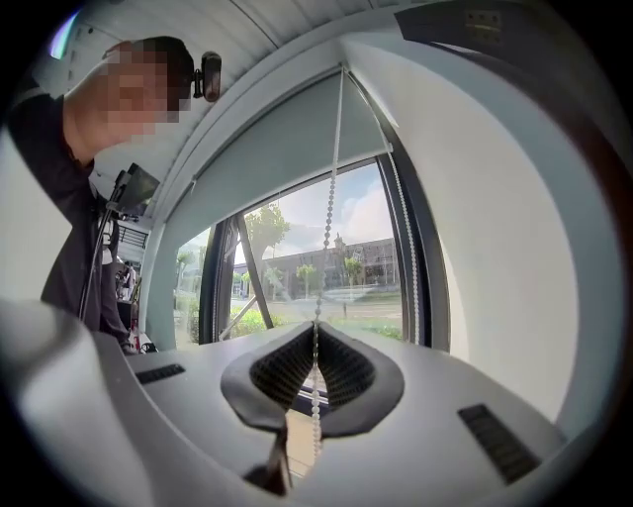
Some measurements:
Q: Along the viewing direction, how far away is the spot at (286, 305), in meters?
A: approx. 0.752 meters
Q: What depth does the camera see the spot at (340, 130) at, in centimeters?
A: approx. 44.8 centimeters
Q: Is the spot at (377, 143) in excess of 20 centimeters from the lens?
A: yes
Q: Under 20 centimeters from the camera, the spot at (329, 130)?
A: no
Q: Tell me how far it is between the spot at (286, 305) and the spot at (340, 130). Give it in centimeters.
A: approx. 81.9 centimeters
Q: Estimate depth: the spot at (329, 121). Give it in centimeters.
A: approx. 49.2 centimeters
